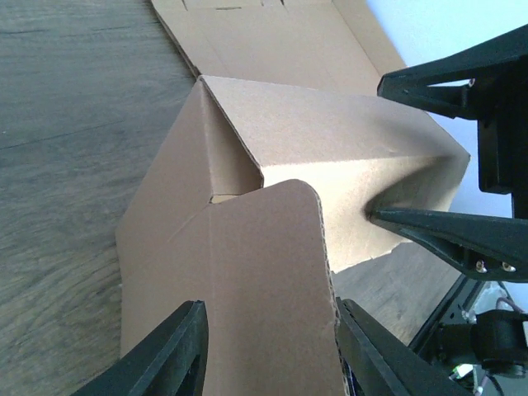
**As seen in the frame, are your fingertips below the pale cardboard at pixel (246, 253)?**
Yes.

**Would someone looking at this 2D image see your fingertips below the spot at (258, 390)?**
No.

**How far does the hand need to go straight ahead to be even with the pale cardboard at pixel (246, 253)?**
About 0.8 inches.

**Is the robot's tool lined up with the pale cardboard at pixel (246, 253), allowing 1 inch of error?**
Yes.

